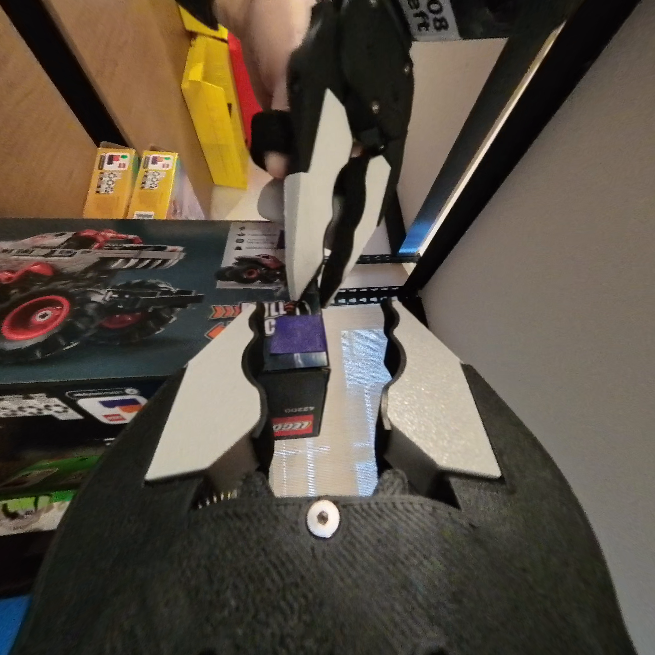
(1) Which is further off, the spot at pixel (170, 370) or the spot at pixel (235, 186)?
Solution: the spot at pixel (235, 186)
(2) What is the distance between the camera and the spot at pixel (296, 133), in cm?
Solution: 12.7 cm
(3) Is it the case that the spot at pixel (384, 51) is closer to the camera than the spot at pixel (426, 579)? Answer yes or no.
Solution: no
